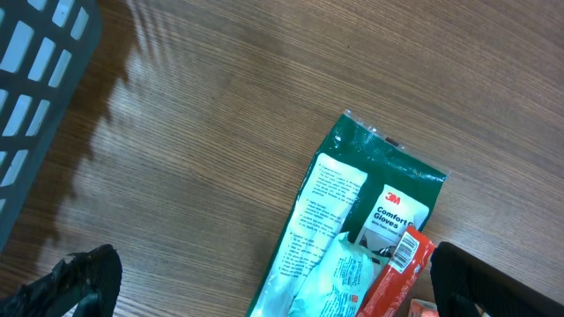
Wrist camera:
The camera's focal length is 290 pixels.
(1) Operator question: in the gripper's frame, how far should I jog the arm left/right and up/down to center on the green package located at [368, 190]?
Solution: 3.2in right, 2.9in down
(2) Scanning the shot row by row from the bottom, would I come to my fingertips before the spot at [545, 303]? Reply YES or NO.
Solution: NO
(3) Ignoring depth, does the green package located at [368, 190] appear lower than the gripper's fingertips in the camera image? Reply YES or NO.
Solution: NO
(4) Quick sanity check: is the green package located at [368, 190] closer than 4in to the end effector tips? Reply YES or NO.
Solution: NO
